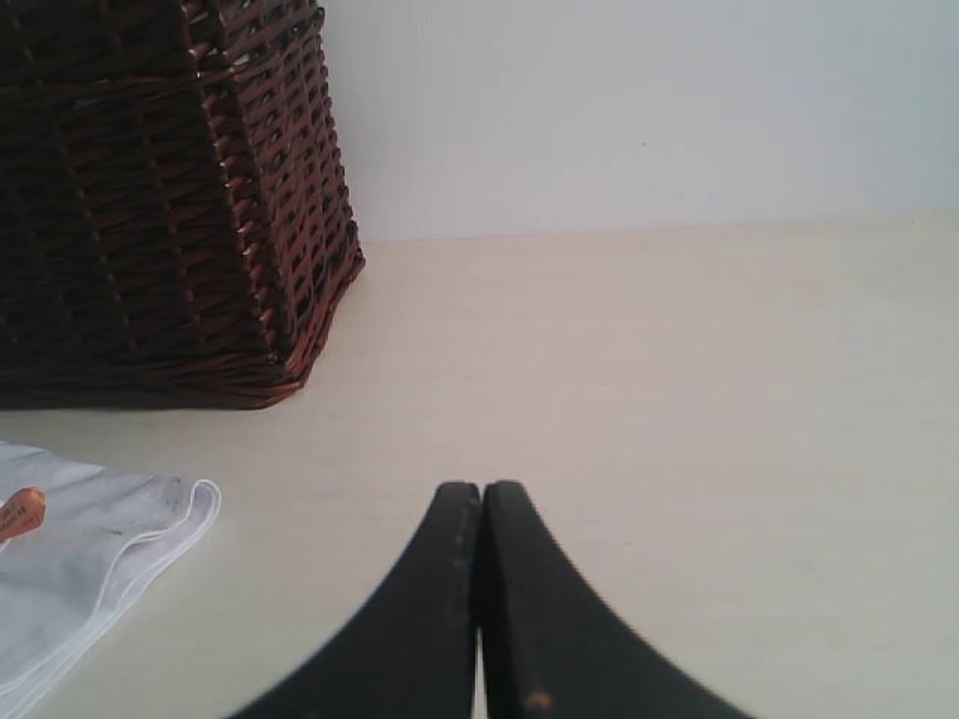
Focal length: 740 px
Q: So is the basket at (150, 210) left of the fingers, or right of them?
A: Left.
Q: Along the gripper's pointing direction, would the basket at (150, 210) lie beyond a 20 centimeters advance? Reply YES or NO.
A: YES
